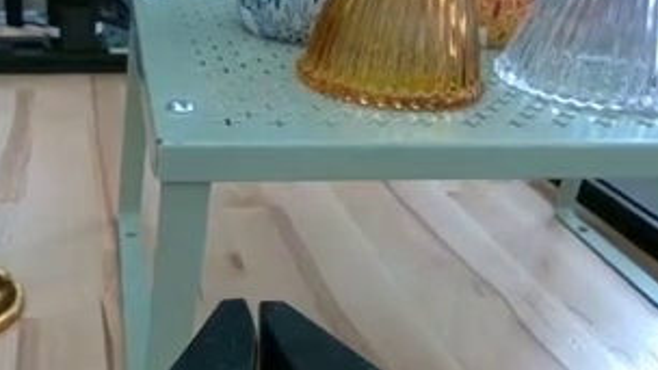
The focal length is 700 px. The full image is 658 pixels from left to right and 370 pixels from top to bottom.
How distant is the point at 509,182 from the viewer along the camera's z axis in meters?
0.587

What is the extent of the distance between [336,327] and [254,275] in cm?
6.3

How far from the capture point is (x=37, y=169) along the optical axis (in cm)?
49.8

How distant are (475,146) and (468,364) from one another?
7.02 inches

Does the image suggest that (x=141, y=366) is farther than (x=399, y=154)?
Yes

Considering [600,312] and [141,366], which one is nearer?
[141,366]

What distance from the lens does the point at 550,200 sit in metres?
0.567

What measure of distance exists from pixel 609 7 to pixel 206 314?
0.765ft

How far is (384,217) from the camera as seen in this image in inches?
19.80

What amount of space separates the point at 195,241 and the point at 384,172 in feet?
0.201

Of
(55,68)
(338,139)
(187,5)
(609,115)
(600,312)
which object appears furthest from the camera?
(55,68)

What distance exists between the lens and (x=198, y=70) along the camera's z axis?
260mm

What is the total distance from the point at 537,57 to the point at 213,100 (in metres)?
0.127

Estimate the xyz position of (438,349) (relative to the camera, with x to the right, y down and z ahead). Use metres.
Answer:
(0.056, 0.087, 0.380)

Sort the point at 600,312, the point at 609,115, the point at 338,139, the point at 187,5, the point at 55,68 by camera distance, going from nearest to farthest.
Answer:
the point at 338,139
the point at 609,115
the point at 187,5
the point at 600,312
the point at 55,68

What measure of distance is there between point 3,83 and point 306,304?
427 mm

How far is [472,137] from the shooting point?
0.768 feet

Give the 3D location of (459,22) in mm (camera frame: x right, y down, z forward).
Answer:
(43, -55, 253)

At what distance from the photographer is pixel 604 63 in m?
0.269

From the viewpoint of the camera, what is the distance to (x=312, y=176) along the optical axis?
0.215 m

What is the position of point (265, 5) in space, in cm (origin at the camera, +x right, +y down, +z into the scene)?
(-2.8, -7.6, 30.4)

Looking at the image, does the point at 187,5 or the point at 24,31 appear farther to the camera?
the point at 24,31

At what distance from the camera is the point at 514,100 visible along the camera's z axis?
0.270m
